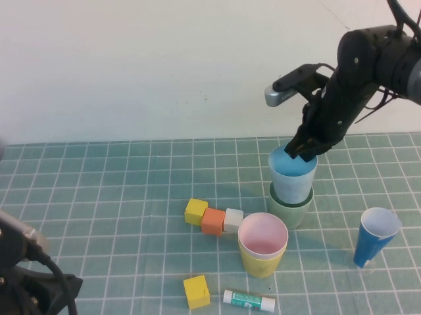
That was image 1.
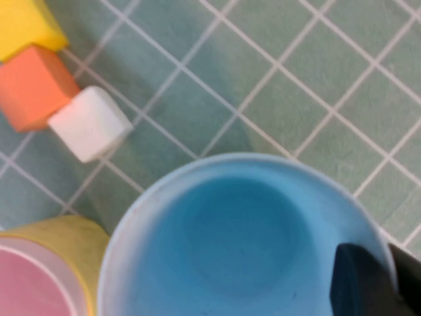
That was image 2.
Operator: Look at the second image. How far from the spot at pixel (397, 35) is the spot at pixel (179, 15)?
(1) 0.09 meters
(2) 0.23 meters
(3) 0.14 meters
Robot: (3) 0.14 meters
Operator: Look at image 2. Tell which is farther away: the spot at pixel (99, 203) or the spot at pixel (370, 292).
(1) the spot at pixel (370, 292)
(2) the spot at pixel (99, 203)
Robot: (2) the spot at pixel (99, 203)
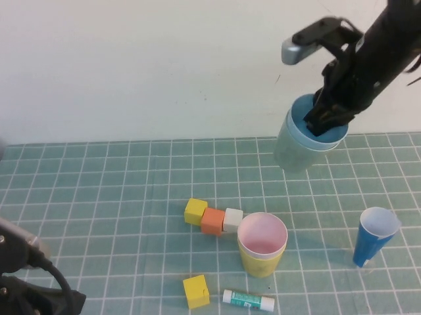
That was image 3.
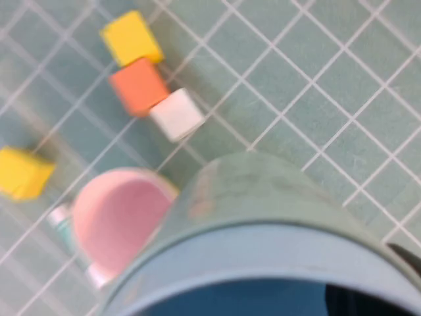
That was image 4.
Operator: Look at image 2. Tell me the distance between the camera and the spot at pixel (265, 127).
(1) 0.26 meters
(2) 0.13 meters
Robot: (1) 0.26 meters
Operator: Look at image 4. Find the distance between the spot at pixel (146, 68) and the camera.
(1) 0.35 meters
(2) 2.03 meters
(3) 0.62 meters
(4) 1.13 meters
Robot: (1) 0.35 meters
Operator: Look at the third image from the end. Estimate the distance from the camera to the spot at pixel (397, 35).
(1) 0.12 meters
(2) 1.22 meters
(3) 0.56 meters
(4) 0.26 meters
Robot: (4) 0.26 meters
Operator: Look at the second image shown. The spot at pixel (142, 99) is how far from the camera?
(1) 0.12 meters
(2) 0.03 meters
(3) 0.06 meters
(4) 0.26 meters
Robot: (4) 0.26 meters
